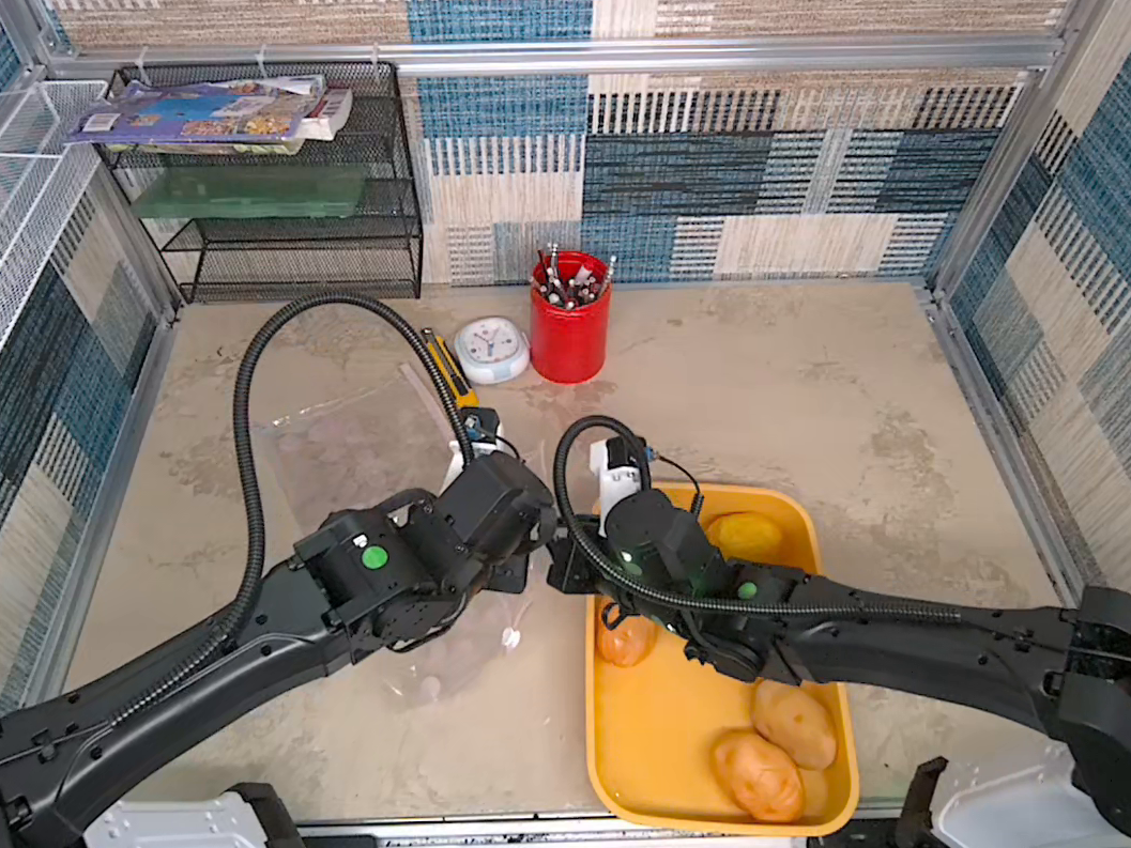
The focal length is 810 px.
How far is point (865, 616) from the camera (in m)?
0.549
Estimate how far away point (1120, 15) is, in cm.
89.7
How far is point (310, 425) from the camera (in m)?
1.076
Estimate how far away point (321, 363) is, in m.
1.158
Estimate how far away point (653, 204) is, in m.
1.163
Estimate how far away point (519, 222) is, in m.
1.185
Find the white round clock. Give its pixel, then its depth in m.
(487, 351), 1.116 m
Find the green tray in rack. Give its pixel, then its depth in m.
(210, 189), 1.001 m
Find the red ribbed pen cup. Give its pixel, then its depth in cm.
(568, 311), 101.1 cm
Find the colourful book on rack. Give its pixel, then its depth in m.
(243, 113), 0.833 m
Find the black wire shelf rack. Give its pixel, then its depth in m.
(327, 214), 0.956 m
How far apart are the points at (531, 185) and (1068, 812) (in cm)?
89.0
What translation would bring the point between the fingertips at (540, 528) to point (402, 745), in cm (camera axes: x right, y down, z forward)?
-14.1, 22.3, 0.7
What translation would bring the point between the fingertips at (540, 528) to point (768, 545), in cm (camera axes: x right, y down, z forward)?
25.7, 3.7, 9.1
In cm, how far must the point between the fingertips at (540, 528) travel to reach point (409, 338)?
29.1
